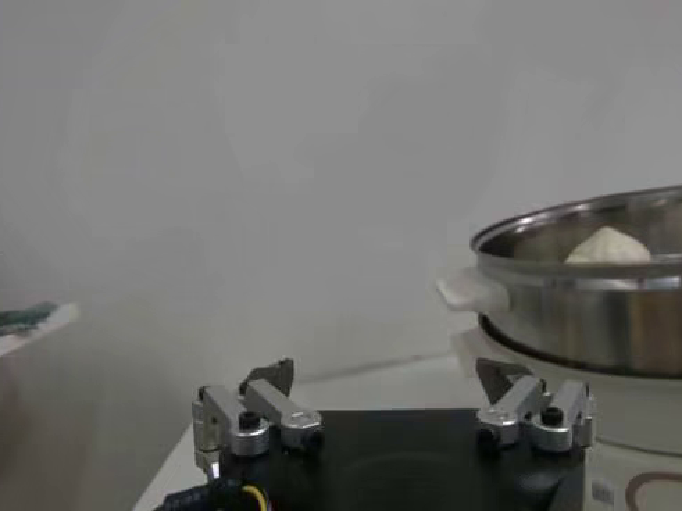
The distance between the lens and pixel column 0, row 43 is 659 millimeters.
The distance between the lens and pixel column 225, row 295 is 716 millimeters.
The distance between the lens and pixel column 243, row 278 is 709 millimeters.
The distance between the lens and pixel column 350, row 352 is 725 millimeters.
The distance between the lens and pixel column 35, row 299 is 735 millimeters.
